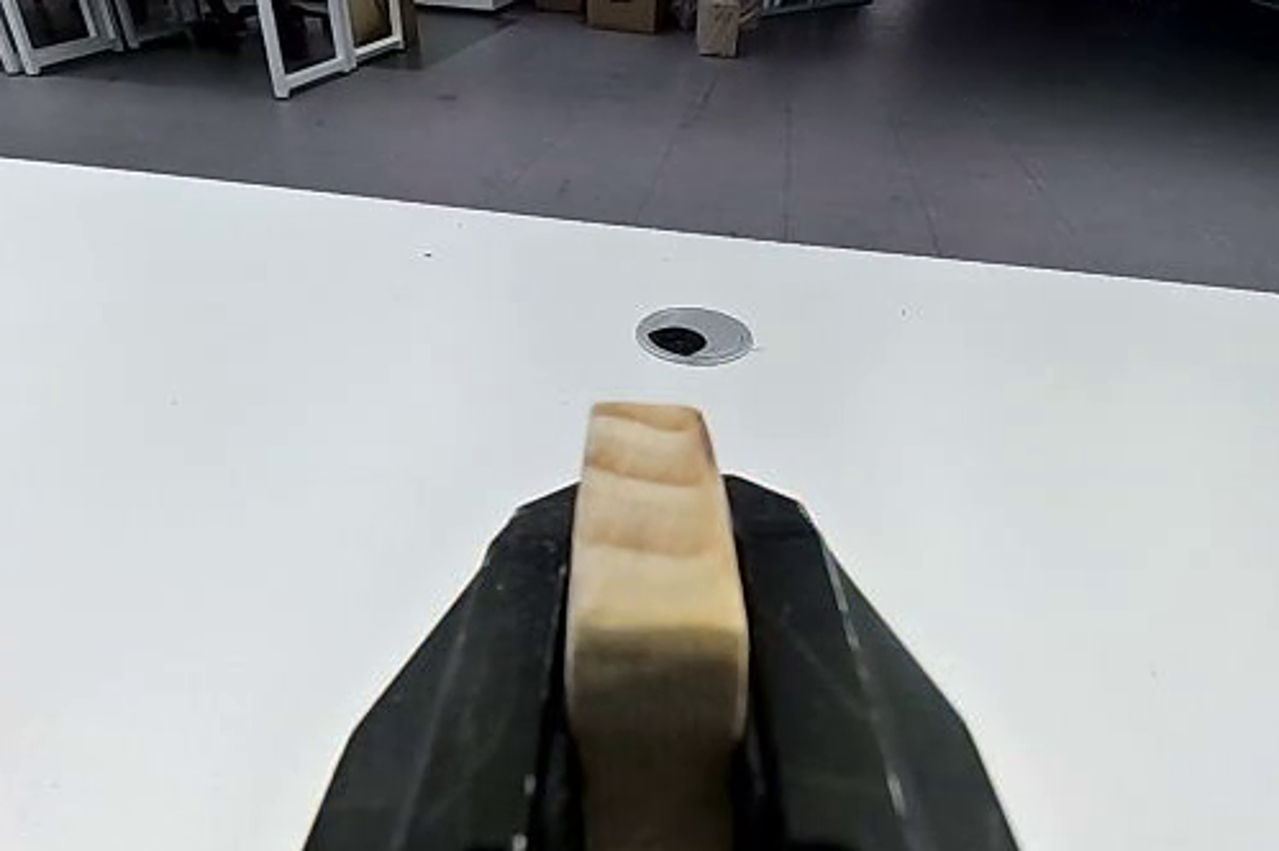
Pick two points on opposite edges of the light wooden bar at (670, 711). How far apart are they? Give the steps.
Physical size ≈ 1.4 cm
Edge pixels: (567, 711), (744, 711)
Size in pixels = 744 - 567 = 177 px
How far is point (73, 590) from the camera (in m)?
0.240
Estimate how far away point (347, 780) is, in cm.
5.7
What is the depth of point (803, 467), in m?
0.309
